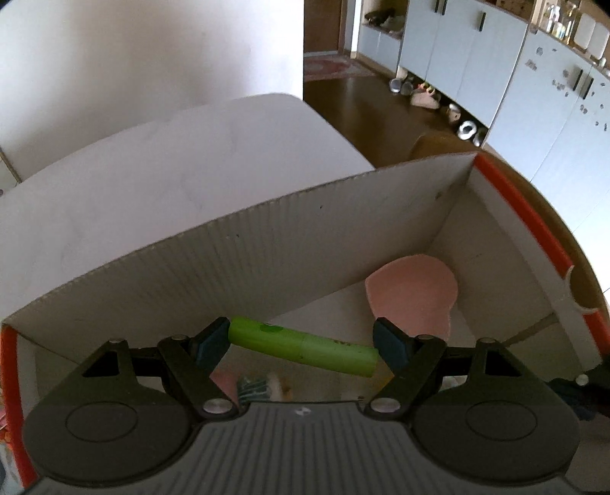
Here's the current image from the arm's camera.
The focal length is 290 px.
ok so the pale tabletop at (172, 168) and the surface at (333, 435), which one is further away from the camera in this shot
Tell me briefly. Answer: It would be the pale tabletop at (172, 168).
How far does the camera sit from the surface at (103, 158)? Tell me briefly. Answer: The depth is 11.7 inches.
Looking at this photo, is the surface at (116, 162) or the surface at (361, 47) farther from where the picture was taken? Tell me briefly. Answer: the surface at (361, 47)
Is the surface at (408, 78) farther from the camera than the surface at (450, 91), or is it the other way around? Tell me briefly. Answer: The surface at (408, 78) is more distant.
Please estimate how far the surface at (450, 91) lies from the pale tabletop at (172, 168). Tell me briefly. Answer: Close to 71.4 inches.
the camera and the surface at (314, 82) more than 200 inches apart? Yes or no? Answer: No
